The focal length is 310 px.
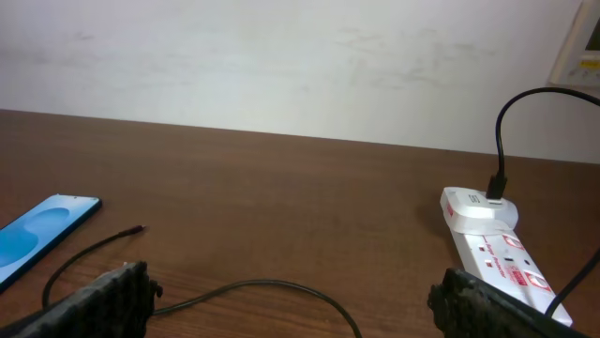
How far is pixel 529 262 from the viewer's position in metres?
0.307

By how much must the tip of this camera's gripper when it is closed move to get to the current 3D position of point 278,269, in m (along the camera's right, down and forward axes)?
(-0.019, 0.073, 0.226)

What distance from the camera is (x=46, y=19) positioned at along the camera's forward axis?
607mm

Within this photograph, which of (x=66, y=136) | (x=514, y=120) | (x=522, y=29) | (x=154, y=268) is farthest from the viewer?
(x=66, y=136)

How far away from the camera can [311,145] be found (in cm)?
60.1

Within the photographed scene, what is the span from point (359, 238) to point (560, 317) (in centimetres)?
19.0

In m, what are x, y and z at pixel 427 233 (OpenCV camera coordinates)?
(0.162, 0.082, 0.379)

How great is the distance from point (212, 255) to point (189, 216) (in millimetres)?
82

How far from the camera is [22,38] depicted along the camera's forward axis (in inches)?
24.92

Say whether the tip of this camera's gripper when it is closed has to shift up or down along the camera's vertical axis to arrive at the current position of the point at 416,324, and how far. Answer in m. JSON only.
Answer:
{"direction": "down", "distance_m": 0.105}

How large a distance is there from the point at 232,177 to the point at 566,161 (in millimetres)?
623

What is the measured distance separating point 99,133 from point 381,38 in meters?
0.581

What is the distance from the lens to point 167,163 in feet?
1.696

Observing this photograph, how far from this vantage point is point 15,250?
321mm

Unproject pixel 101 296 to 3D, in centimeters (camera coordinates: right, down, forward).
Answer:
(-4.7, 3.1, 7.2)

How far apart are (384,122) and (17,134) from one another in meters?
0.734

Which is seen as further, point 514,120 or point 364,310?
point 514,120

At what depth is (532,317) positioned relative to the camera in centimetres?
6.2

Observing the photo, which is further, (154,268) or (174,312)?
(154,268)

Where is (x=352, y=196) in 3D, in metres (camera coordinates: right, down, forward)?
(0.082, 0.042, 0.447)

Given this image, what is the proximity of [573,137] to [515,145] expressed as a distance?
0.311 feet

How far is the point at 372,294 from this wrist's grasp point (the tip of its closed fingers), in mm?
233

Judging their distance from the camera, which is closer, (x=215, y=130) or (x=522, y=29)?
(x=522, y=29)

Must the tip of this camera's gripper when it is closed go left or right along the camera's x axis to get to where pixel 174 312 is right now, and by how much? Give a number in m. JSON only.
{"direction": "left", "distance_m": 0.110}

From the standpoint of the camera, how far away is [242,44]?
571 millimetres

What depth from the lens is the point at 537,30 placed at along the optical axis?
0.488 meters

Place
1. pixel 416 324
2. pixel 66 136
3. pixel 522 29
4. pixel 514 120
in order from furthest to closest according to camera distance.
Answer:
1. pixel 66 136
2. pixel 514 120
3. pixel 522 29
4. pixel 416 324
